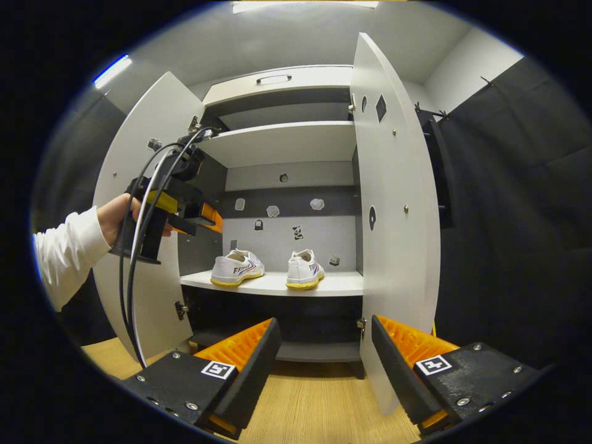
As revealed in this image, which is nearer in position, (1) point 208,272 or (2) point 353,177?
(1) point 208,272

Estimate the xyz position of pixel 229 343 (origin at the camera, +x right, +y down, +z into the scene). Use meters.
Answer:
(-0.047, 0.088, 0.100)

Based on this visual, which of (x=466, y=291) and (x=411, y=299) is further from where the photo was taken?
(x=466, y=291)

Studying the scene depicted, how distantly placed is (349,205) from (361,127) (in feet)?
1.260

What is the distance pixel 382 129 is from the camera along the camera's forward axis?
0.220 meters

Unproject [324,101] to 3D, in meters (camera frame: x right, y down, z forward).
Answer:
(0.076, -0.438, 0.515)

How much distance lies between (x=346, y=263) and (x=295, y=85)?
0.692 m

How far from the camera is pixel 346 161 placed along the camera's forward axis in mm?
707

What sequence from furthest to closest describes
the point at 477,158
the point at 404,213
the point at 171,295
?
the point at 477,158, the point at 171,295, the point at 404,213

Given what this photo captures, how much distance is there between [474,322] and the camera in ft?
1.602

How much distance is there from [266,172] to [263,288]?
1.659ft

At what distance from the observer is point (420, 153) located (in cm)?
13.6

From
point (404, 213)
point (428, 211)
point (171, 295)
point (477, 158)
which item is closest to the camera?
point (428, 211)

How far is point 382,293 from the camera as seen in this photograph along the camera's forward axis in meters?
0.241

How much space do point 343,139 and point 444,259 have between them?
2.411ft

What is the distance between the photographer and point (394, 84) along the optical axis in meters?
0.149

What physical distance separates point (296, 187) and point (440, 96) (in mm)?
1935

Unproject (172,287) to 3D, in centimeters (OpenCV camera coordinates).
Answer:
(-32.8, 18.4, 41.2)

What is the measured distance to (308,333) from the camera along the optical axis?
1.580ft

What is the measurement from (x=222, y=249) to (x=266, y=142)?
0.471 meters

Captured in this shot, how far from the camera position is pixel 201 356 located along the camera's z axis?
8.0 cm

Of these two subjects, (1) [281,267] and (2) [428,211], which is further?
(1) [281,267]

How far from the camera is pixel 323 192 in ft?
2.335
